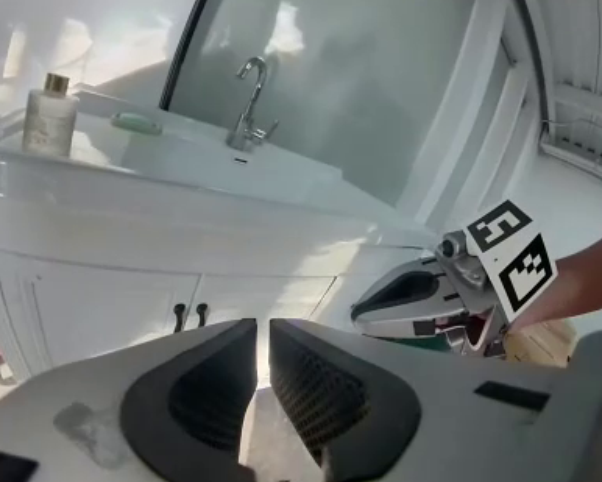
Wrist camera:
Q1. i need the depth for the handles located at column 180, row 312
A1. Somewhere near 13.7 inches.

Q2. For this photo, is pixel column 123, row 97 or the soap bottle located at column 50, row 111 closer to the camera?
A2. The soap bottle located at column 50, row 111 is nearer the lens.

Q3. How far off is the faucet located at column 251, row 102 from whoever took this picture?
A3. Somewhere near 23.3 inches.

